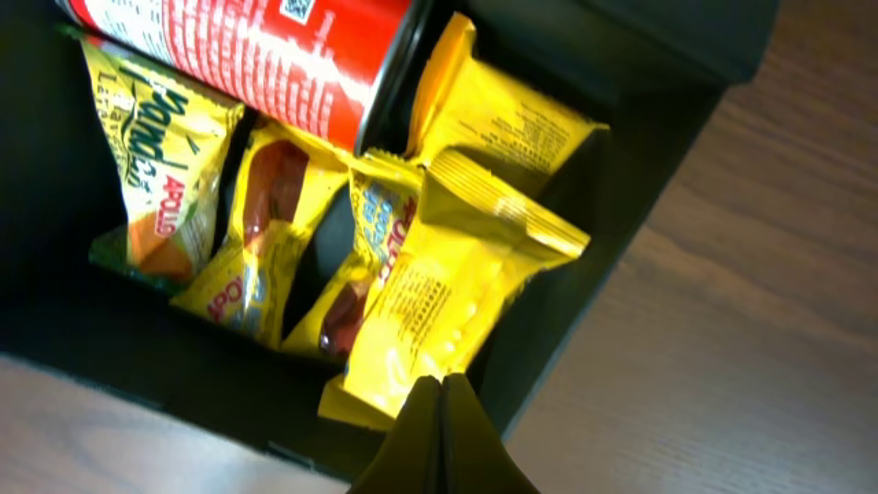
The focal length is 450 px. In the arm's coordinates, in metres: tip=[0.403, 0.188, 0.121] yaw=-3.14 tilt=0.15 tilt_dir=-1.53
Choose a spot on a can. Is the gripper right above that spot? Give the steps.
Can: at (309, 56)
Going straight down, the gripper lands at: (436, 288)
Error right in the image ≈ -0.038 m
Error up in the image ≈ 0.076 m
Image right, in the arm's axes = (cos(yaw), sin(yaw)) = (cos(-3.14), sin(-3.14)) = (-1.000, -0.002)
Image up, in the arm's axes = (-sin(yaw), cos(yaw)) = (0.002, -1.000)
Move = error right · image right + error up · image up = -0.038 · (-1.000, -0.002) + 0.076 · (0.002, -1.000) = (0.038, -0.076) m
New position = tip + move = (0.403, 0.188) + (0.038, -0.076) = (0.441, 0.112) m
Length of the move = √(0.038² + (-0.076)²) = 0.085 m
Lined up (within 0.02 m)? 0.085 ≥ 0.02, so no
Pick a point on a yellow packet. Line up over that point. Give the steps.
Yellow packet: at (480, 114)
Going straight down, the gripper lands at: (436, 288)
Error right in the image ≈ 0.016 m
Error up in the image ≈ 0.061 m
Image right, in the arm's axes = (cos(yaw), sin(yaw)) = (cos(-3.14), sin(-3.14)) = (-1.000, -0.002)
Image up, in the arm's axes = (-sin(yaw), cos(yaw)) = (0.002, -1.000)
Move = error right · image right + error up · image up = 0.016 · (-1.000, -0.002) + 0.061 · (0.002, -1.000) = (-0.016, -0.061) m
New position = tip + move = (0.403, 0.188) + (-0.016, -0.061) = (0.387, 0.127) m
Length of the move = √((-0.016)² + (-0.061)²) = 0.063 m
Lined up before the move (within 0.02 m)? 0.063 ≥ 0.02, so no
